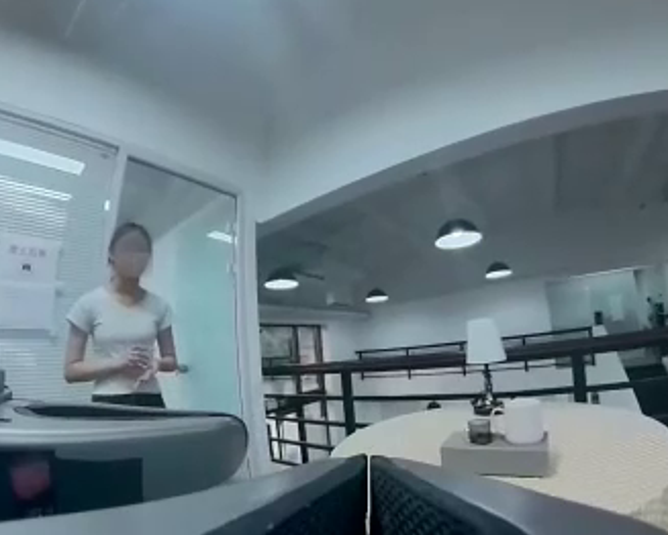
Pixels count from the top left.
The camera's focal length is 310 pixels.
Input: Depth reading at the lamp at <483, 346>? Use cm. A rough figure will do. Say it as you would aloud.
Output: one hundred four centimetres
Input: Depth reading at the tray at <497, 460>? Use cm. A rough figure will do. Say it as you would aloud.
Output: fifty-two centimetres
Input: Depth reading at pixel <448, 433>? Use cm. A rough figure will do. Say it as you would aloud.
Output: eighty-six centimetres
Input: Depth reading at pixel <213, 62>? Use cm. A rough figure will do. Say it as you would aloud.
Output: two hundred forty-two centimetres
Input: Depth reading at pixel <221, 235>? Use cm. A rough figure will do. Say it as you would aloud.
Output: two hundred thirty-six centimetres
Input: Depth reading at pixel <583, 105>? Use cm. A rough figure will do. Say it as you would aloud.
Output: one hundred nineteen centimetres
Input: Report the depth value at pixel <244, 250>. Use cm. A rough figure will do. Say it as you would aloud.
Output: two hundred thirty-four centimetres
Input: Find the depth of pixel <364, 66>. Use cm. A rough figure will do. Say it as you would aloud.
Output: two hundred twenty-three centimetres
